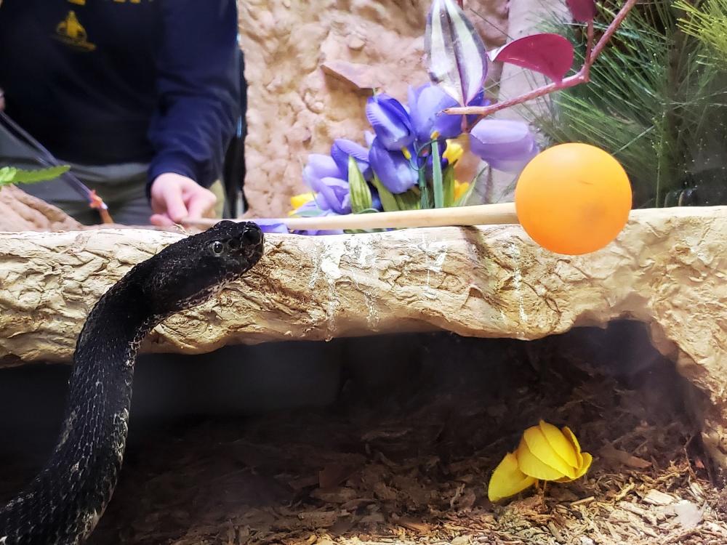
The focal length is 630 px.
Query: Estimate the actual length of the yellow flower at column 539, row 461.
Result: Around 5.0 centimeters
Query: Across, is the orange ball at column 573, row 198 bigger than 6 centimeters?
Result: No
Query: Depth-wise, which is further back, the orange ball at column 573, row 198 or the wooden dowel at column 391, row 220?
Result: The wooden dowel
